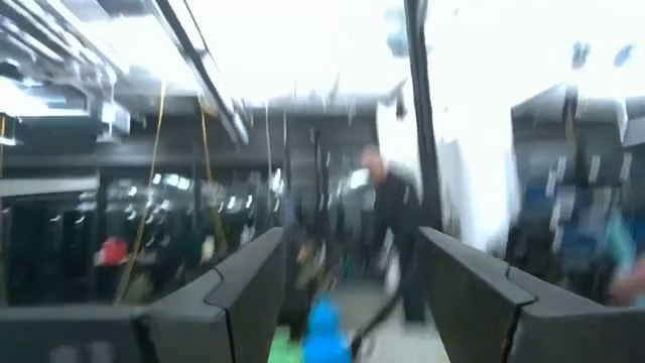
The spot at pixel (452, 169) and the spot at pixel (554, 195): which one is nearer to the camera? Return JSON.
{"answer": "spot at pixel (554, 195)"}
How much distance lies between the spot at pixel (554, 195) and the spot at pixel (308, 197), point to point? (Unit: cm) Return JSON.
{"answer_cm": 287}
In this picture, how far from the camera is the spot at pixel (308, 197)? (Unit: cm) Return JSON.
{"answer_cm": 405}
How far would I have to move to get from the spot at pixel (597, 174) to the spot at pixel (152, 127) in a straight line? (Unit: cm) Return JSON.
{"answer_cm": 539}
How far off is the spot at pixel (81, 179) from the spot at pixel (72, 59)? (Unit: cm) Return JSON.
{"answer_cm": 159}
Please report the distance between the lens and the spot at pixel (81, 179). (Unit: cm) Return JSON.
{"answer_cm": 409}
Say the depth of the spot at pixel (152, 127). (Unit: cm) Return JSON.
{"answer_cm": 421}
